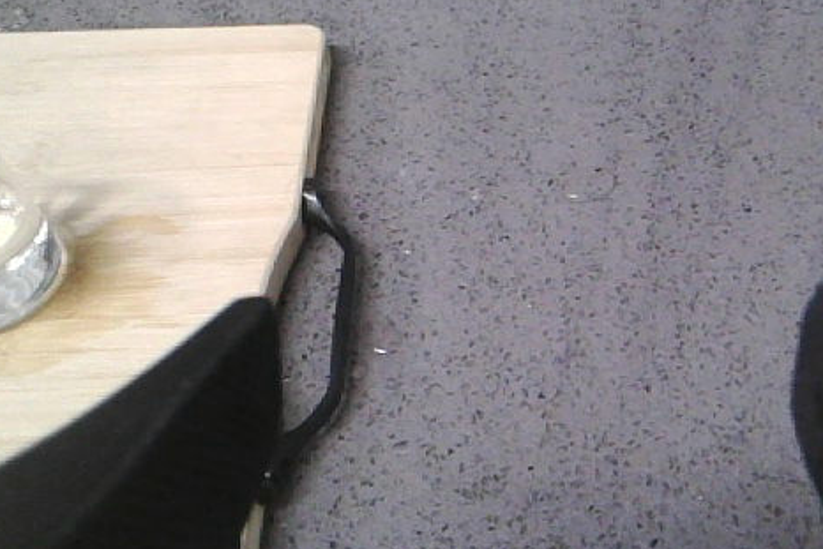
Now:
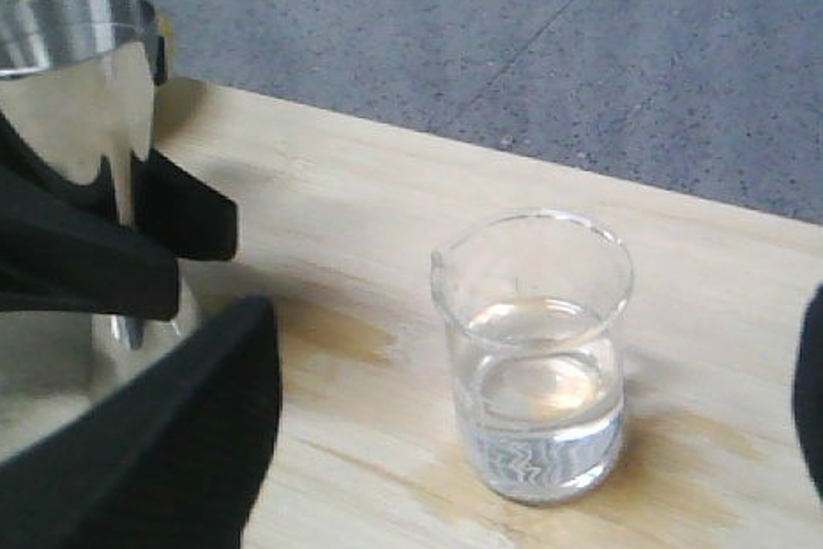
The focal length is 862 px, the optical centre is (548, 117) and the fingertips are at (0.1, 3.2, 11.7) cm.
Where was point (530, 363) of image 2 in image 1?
out of view
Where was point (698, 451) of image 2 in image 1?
[133, 242]
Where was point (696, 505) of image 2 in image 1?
[132, 282]
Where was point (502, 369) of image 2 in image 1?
out of view
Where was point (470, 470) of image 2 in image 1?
out of view
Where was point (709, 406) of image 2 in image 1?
[139, 206]
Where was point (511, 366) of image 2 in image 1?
out of view
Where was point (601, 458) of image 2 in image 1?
[47, 275]
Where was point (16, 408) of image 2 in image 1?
out of view
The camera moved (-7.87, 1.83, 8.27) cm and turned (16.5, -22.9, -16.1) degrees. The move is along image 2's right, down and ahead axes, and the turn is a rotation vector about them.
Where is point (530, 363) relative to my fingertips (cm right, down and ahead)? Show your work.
Match in image 1: out of view, so can't triangulate
Estimated depth ≈ 20.3 cm
Right of the camera = (x − centre x) × depth / focal length = (530 − 548) × 20.3 / 862 = -0.4 cm
Down from the camera = (y − centre y) × depth / focal length = (363 − 117) × 20.3 / 862 = 5.8 cm
From the fingertips = (right, down, depth) − fingertips = (-0.4, 5.8, 20.3) − (0.1, 3.2, 11.7) = (-0.5, 2.6, 8.6) cm
Between the fingers? no
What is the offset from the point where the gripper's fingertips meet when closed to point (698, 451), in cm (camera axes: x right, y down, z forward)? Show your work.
Match in image 1: (133, 242)
Lens distortion: small
With the camera's turn undone = (133, 242) rotated by (-16.5, 22.9, 16.1) degrees = (439, 412)
Parallax in x = 439 − 698 = -259 px
Pixels from centre = 439 − 548 = -109 px
Depth = (focal length × move right − pixels from centre × move ahead) / parallax = (862 × (-7.87) − (-109) × 8.27) / (-259) = (-6783.94 − (-901.43)) / (-259) = -5882.51 / (-259) = 22.7 cm
Right of the camera = (x − centre x) × depth / focal length = (698 − 548) × 22.7 / 862 = 4.0 cm
Down from the camera = (y − centre y) × depth / focal length = (451 − 117) × 22.7 / 862 = 8.8 cm
From the fingertips = (right, down, depth) − fingertips = (4.0, 8.8, 22.7) − (0.1, 3.2, 11.7) = (3.9, 5.6, 11.0) cm
Between the fingers? no
